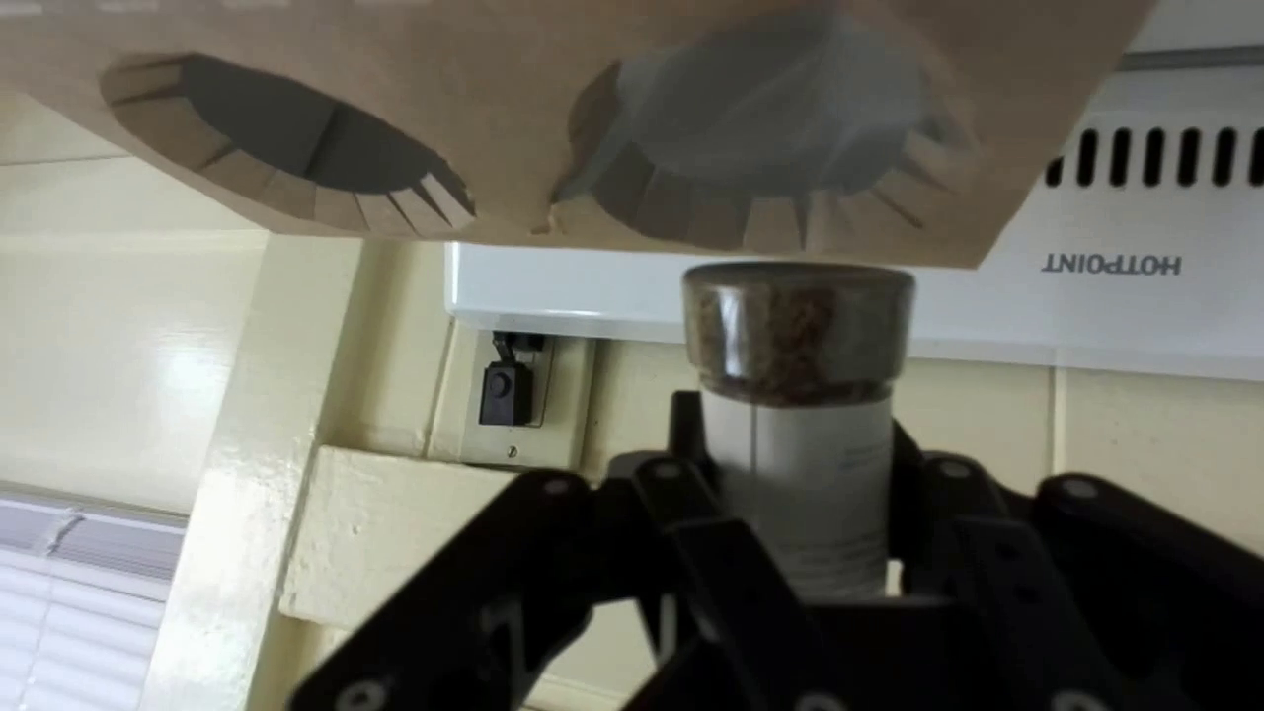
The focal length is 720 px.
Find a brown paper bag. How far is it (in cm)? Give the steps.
Pixel: (612, 156)
Edge pixels: (98, 133), (1066, 133)
Apparent size = 1066 - 98 = 968 px
True size: about 21.1 cm
Distance = focal length * true size / apparent size = 720 * 21.1 / 968 = 15.7 cm
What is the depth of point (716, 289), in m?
0.133
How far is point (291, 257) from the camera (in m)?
0.489
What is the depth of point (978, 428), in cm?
33.4
